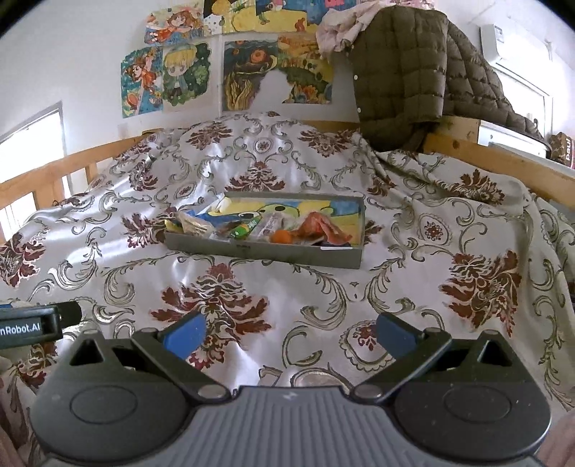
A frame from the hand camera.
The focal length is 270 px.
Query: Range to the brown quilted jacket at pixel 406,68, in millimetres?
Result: 674 millimeters.
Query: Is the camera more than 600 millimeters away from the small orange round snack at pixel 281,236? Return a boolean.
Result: False
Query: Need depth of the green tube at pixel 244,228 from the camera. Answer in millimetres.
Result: 430 millimeters.
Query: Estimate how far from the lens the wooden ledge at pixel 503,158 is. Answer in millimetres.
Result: 430 millimeters.
